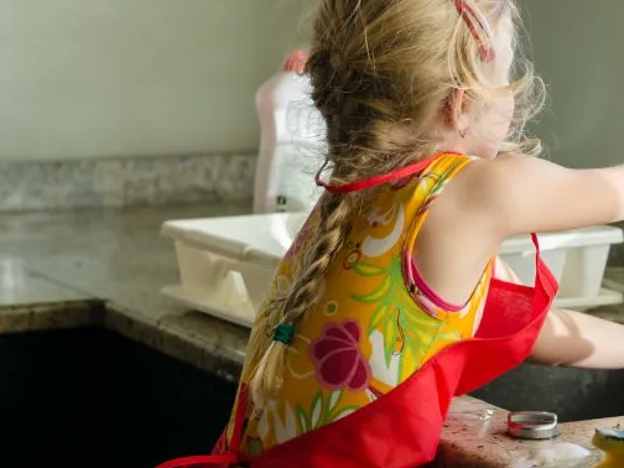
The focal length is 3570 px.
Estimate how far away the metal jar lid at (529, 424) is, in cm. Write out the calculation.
Endpoints: (506, 425), (558, 425)
Physical span ≈ 4.4 cm
Apparent span = 558 − 506 = 52 px
Distance from the camera = focal length × physical span ÷ apparent span = 3570 × 4.4 ÷ 52 = 302.1 cm
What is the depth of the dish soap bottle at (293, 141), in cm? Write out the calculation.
Endpoints: (292, 50), (288, 211)
Physical span ≈ 17.2 cm
Apparent span = √((292 − 288)² + (211 − 50)²) = 161 px
Distance from the camera = focal length × physical span ÷ apparent span = 3570 × 17.2 ÷ 161 = 381.4 cm
